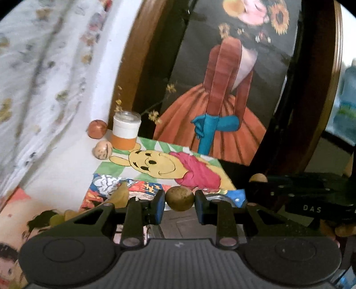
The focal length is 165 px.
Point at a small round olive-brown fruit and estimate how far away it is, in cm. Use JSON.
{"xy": [179, 198], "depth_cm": 14.7}
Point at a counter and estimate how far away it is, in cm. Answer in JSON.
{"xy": [67, 168], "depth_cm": 31.8}
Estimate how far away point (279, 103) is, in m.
0.797
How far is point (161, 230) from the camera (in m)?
0.263
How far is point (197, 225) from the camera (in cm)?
30.1
